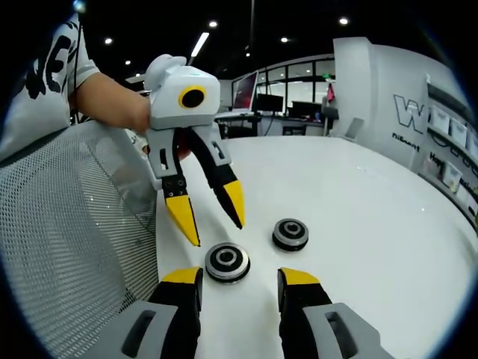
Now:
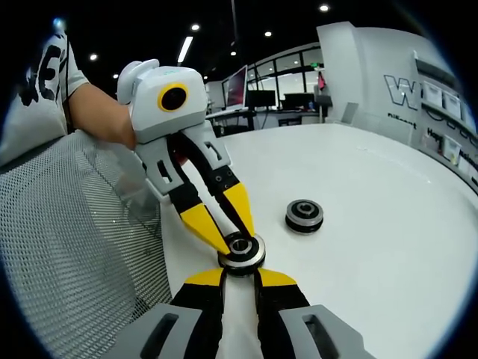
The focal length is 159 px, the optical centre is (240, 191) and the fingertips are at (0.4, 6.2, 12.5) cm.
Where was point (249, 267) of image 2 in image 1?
[232, 278]
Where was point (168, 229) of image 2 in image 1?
[162, 223]
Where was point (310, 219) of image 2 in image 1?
[295, 239]
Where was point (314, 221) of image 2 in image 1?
[299, 241]
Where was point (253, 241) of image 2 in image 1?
[238, 254]
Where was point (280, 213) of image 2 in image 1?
[268, 228]
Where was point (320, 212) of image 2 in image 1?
[306, 233]
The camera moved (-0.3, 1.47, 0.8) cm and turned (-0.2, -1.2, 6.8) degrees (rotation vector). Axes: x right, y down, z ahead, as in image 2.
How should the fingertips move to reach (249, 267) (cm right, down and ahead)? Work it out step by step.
In image 1: (232, 278)
Lens distortion: too large to triangulate
Estimated depth ≈ 11.6 cm
Right of the camera ≈ 0.7 cm
Down from the camera ≈ 6.0 cm
Offset = (right, down, depth) − fingertips = (0.7, 6.0, 11.6) − (0.4, 6.2, 12.5) = (0.3, -0.2, -0.9) cm
Between the fingers? yes
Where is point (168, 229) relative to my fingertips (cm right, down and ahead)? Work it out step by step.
In image 1: (162, 223)
Lens distortion: small
Corrected for the turn = (162, 223) rotated by (0.2, 1.2, -6.8) degrees = (170, 231)
Parallax in x = 170 − 168 = 2 px, too small to triangulate
Estimated depth ≈ 18.1 cm
Right of the camera ≈ -9.0 cm
Down from the camera ≈ 4.9 cm
Offset = (right, down, depth) − fingertips = (-9.0, 4.9, 18.1) − (0.4, 6.2, 12.5) = (-9.4, -1.3, 5.6) cm
Between the fingers? no
